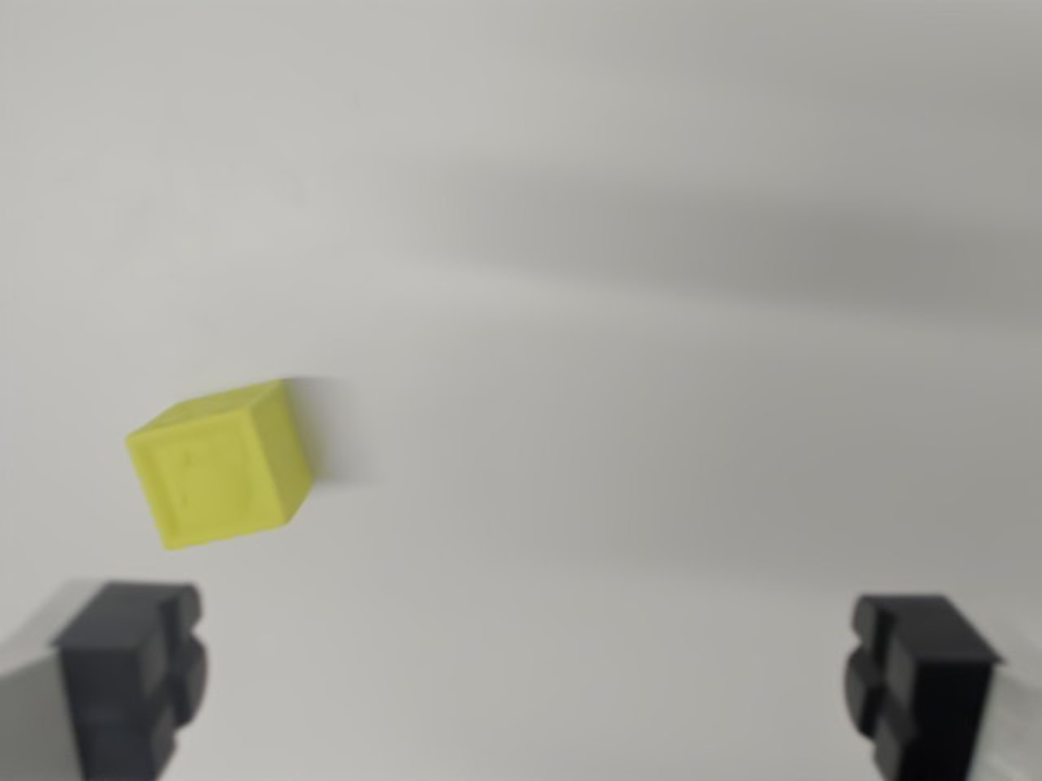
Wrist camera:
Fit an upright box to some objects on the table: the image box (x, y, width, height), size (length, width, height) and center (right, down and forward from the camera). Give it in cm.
yellow cube: [127, 381, 186, 167], [5.8, 5.7, 5.1], [-13.2, 3.0, 37.9] cm

